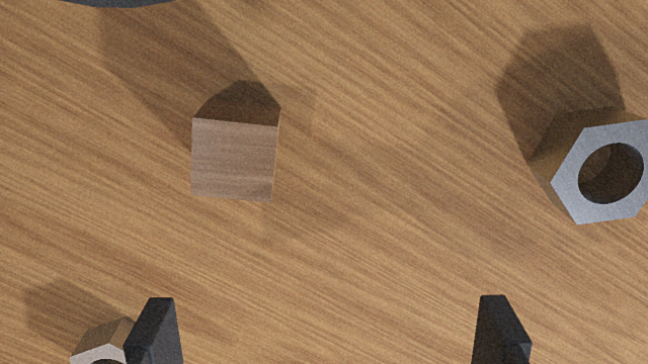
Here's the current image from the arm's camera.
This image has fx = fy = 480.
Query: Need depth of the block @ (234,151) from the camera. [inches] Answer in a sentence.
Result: The range from the camera to the block @ (234,151) is 6.3 inches.
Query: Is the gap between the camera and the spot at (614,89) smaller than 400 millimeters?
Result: yep
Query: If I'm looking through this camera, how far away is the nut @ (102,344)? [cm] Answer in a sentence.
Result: Looking through the camera, the nut @ (102,344) is about 20.0 centimeters away.
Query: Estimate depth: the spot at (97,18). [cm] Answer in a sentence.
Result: The distance from the camera to the spot at (97,18) is 16.7 centimeters.
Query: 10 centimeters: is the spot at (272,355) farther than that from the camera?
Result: yep
